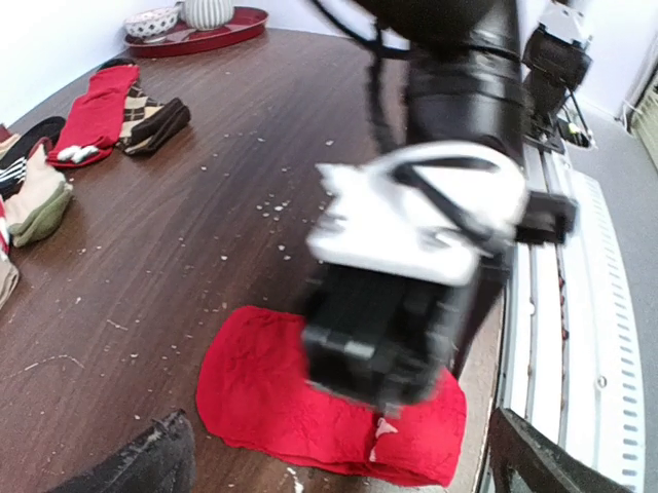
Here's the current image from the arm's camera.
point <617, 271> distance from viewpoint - 255 mm
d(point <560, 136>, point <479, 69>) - 404 mm
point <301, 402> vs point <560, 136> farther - point <560, 136>
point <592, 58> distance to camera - 462 mm
